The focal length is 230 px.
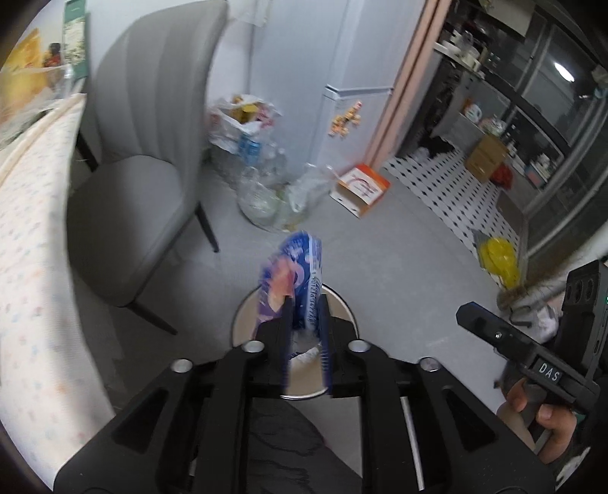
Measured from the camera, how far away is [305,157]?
97.5 centimetres

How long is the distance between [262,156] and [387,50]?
68.8 cm

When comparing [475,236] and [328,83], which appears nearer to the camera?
[328,83]

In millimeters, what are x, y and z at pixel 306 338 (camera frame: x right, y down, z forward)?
(1, 51, 117)

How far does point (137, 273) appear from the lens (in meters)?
0.394

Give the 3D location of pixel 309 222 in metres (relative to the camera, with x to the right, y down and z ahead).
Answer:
(0.026, -0.099, 1.088)

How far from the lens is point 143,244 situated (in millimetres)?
421

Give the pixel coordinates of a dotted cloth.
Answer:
[30,266]

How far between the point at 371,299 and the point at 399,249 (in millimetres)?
327

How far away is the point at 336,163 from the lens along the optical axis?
41.23 inches

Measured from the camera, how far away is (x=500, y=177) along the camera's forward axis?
1.728m

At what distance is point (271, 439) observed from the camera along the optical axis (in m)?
0.216

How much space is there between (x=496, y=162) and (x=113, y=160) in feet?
8.743

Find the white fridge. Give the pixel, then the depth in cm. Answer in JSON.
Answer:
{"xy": [353, 76], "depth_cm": 65.4}

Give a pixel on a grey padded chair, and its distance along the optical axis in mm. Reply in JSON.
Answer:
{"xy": [144, 152], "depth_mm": 564}

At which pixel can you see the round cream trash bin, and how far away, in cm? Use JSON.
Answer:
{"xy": [238, 323], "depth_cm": 40.1}

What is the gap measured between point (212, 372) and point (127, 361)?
0.915 m

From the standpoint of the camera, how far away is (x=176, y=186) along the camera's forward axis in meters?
0.519

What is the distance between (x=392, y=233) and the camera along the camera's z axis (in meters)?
1.148

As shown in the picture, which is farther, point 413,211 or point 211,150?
point 413,211

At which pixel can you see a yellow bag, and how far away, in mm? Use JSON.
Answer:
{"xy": [498, 258], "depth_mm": 1122}

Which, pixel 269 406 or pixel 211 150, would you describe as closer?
pixel 269 406
